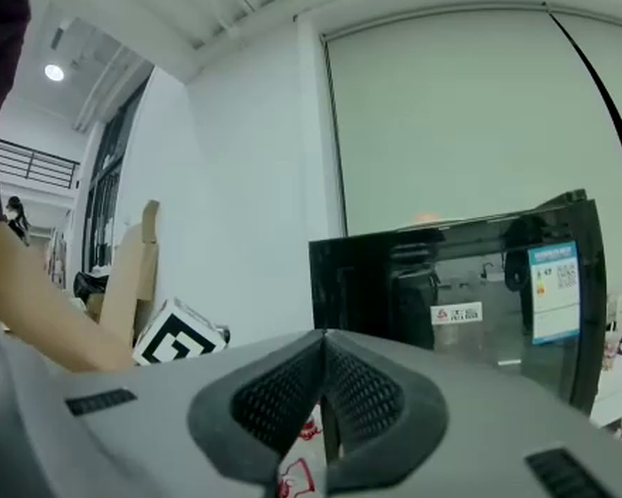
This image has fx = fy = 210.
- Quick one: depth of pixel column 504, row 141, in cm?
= 72.1
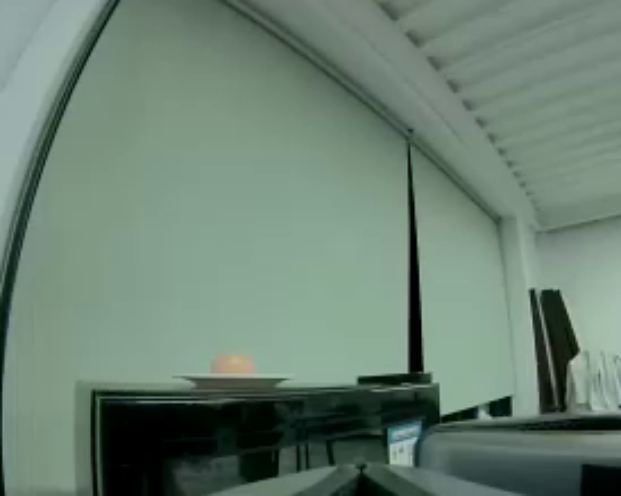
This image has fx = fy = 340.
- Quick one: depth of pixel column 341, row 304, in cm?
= 146.4
